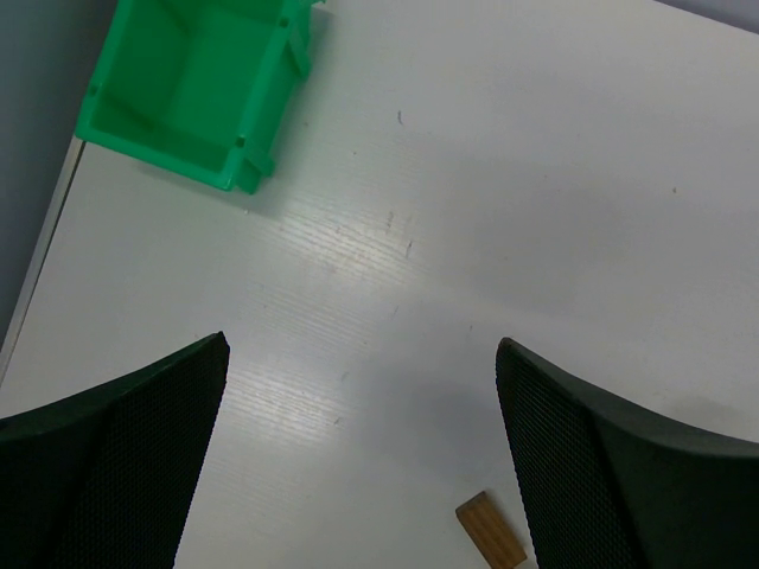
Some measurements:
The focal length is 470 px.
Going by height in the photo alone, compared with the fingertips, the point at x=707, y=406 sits lower.
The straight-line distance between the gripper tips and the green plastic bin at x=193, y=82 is 35.3cm.
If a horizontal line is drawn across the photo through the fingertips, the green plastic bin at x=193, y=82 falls above it.
